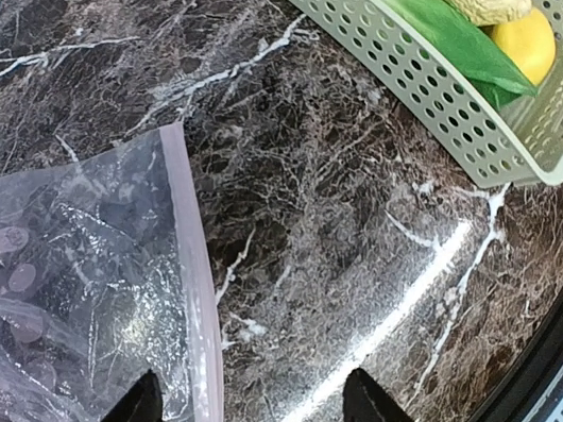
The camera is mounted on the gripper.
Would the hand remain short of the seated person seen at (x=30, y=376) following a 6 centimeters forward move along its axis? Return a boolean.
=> not in this picture
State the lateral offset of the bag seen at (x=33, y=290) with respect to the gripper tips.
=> left 17.5 centimeters
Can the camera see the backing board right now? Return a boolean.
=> false
